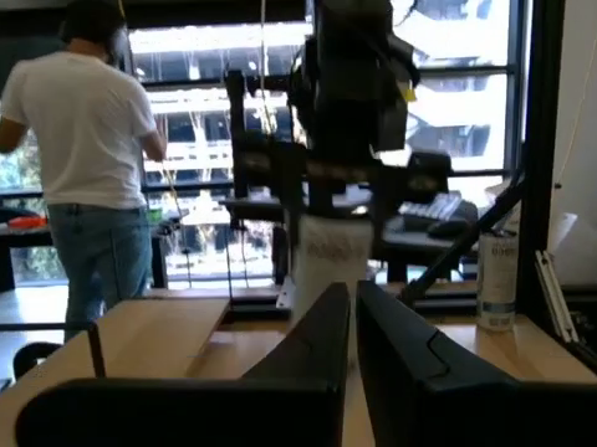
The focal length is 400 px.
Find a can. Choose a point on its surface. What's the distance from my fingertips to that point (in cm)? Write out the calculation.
Where the fingertips would meet: at (346, 298), depth ≈ 11.0 cm
Can: at (498, 246), depth ≈ 61.0 cm
Forward = object depth - fingertip depth = 61.0 - 11.0 = 50.0 cm
Right of the fingertips ≈ 27.6 cm
Down from the fingertips ≈ 0.9 cm
Total distance = √(forward² + right² + down²) = √(50.0² + 27.6² + 0.9²) = 57.1 cm
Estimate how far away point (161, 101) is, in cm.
308.9
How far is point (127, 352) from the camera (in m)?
0.523
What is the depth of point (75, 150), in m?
1.392
